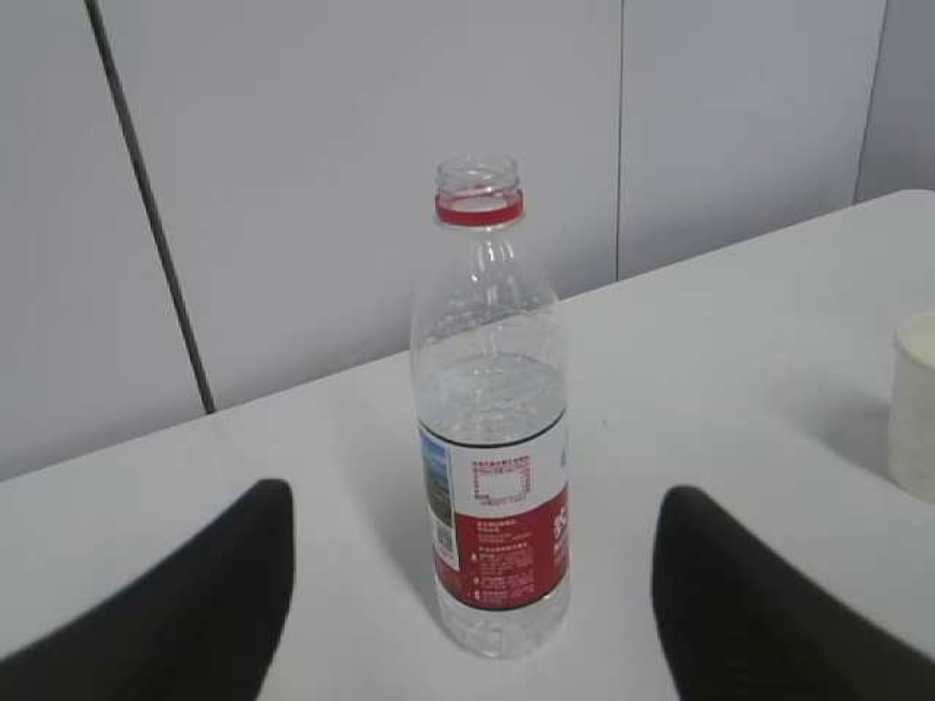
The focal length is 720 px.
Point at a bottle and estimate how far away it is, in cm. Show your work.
Position in the image: (488, 349)
Edges: (416, 408), (564, 404)
Size in pixels = sqrt((564 - 416)^2 + (408 - 404)^2) = 148 px
True size ≈ 5.5 cm
Distance from the camera = focal length * true size / size in pixels = 720 * 5.5 / 148 = 26.8 cm
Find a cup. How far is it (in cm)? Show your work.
Position in the image: (913, 386)
Edges: (911, 316), (911, 492)
Size in pixels = 492 - 316 = 176 px
True size ≈ 9.4 cm
Distance from the camera = focal length * true size / size in pixels = 720 * 9.4 / 176 = 38.5 cm
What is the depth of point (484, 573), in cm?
28.6
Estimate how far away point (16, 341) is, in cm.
46.8
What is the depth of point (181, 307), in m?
0.52
